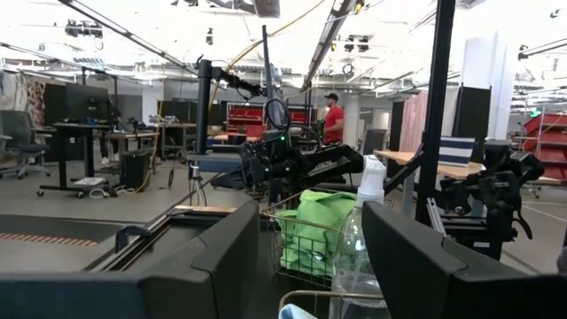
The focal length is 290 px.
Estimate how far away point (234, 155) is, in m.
1.24
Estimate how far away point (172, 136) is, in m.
6.05
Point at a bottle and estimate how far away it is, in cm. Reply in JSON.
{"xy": [355, 280], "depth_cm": 33.9}
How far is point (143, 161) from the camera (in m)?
4.71
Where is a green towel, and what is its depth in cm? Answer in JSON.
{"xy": [310, 240], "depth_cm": 52.7}
